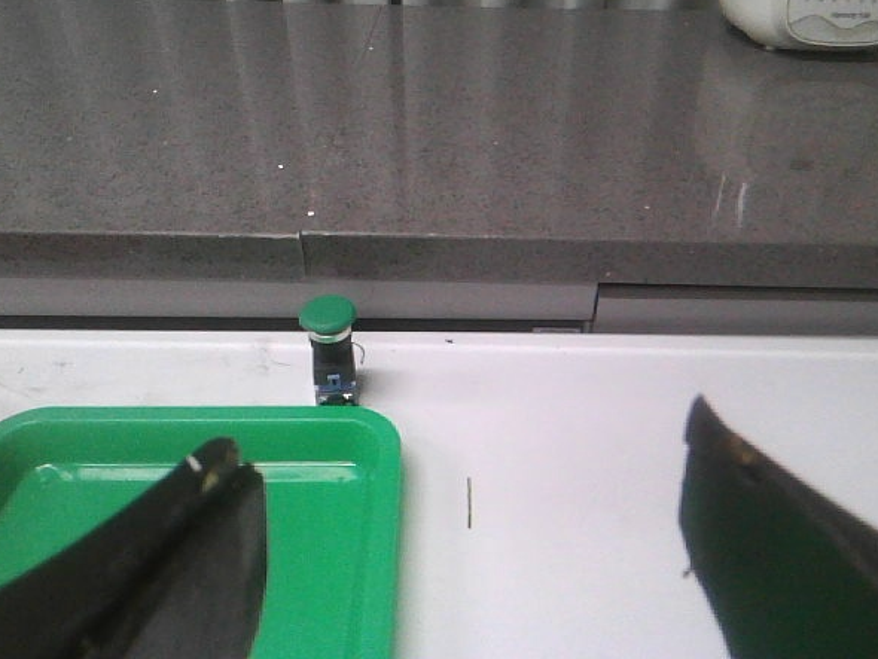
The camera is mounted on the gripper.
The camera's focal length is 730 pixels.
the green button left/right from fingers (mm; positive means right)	-90
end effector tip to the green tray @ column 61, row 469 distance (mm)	444
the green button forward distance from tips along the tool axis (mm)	354
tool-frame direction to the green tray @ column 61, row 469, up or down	down
